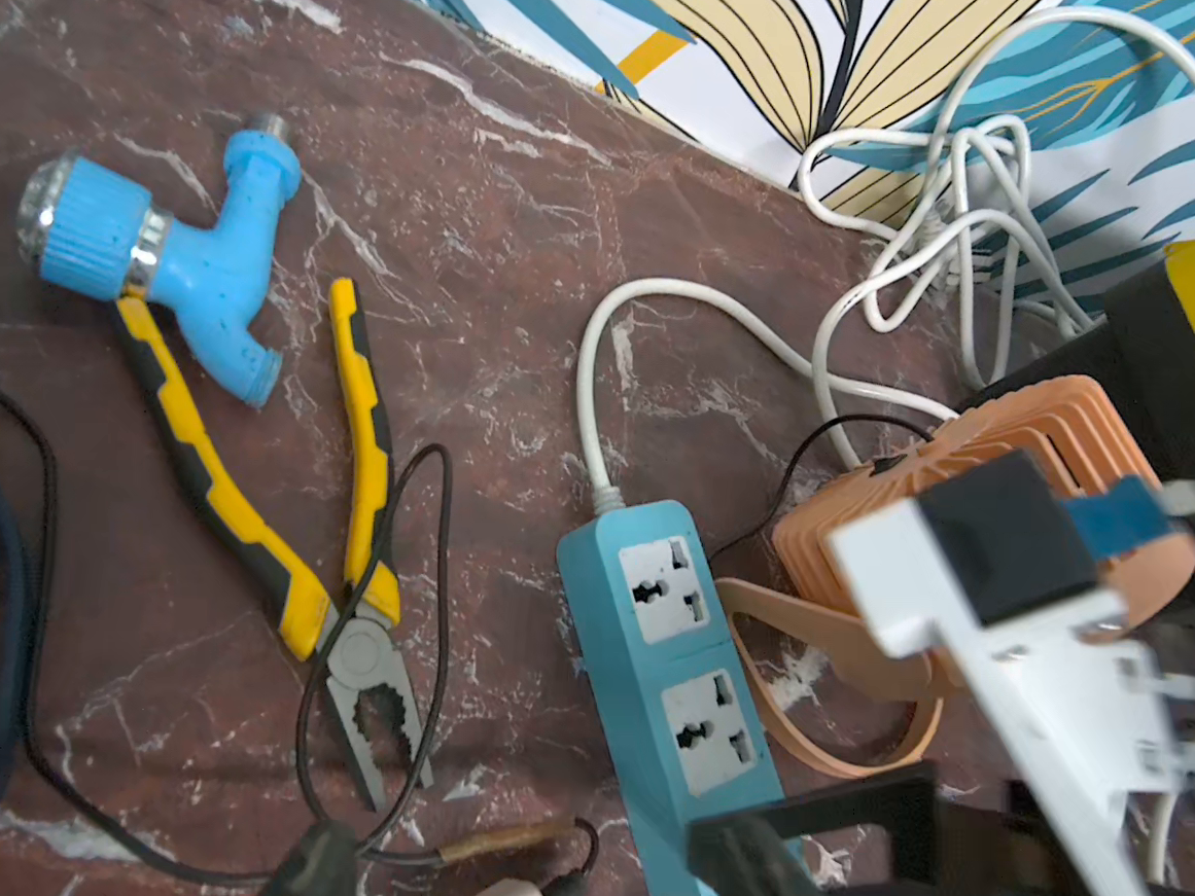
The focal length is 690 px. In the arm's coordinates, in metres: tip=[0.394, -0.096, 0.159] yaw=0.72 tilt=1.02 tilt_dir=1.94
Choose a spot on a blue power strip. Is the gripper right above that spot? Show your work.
Blue power strip: pixel (683, 729)
Where the gripper would land: (304, 833)
Gap right in the picture: about 0.125 m
Gap up in the picture: about 0.030 m
Picture right, in the arm's axes = (cos(yaw), sin(yaw)) = (cos(0.72), sin(0.72)) = (0.752, 0.659)
Picture up, in the arm's axes = (-sin(yaw), cos(yaw)) = (-0.659, 0.752)
Move = gap right * picture right + gap up * picture up = 0.125 * (0.752, 0.659) + 0.030 * (-0.659, 0.752) = (0.074, 0.105) m
Target = tip + move = (0.394, -0.096) + (0.074, 0.105) = (0.468, 0.009) m
Length of the move = sqrt(0.074^2 + 0.105^2) = 0.128 m
Lined up (within 0.02 m)? 0.128 >= 0.02, so no
